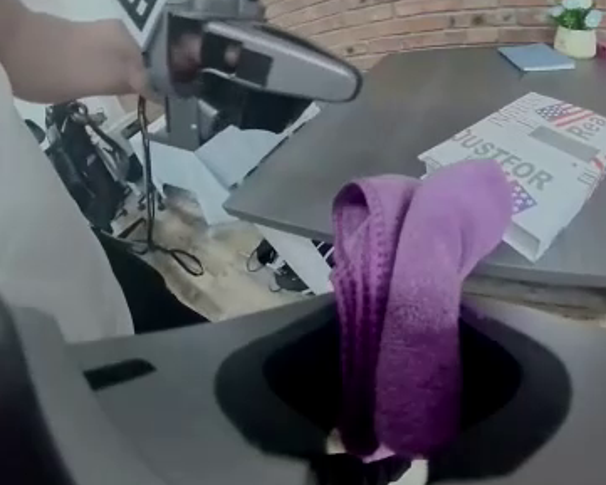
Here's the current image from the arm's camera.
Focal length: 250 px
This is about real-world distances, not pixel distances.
Distance (the spot at x=192, y=86, the spot at x=319, y=217):
8.2 inches
estimated depth of the spot at x=464, y=312:
2.9 inches
the spot at x=319, y=217 to the spot at x=235, y=19 depth separation:
7.3 inches
distance from the spot at x=464, y=312 to the spot at x=536, y=286:
8.2 inches
the spot at x=254, y=141 camera distance:
40.3 inches
viewer distance to the spot at x=536, y=286:
7.4 inches
front-most of the spot at x=192, y=86, the spot at x=261, y=136:
the spot at x=192, y=86
